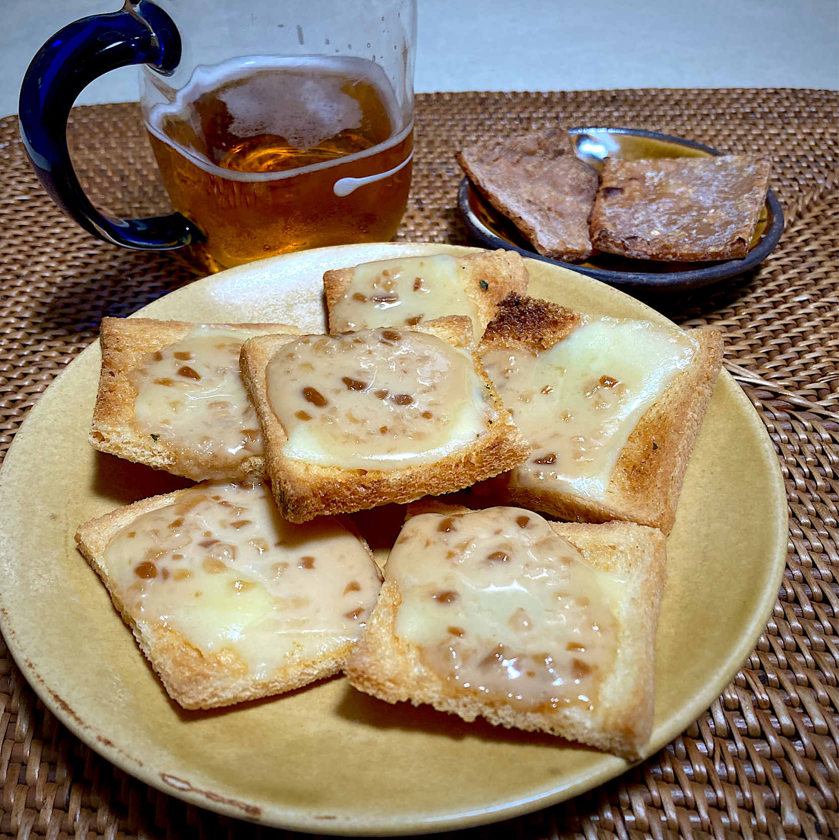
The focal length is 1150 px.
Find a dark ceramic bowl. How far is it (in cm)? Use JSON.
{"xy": [616, 265], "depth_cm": 37.8}
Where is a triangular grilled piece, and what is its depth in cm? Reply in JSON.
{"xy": [538, 189], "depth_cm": 39.5}
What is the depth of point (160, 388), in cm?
28.9
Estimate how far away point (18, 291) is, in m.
0.37
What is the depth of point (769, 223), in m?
0.38
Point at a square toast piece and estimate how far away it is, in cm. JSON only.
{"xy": [520, 622], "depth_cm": 24.6}
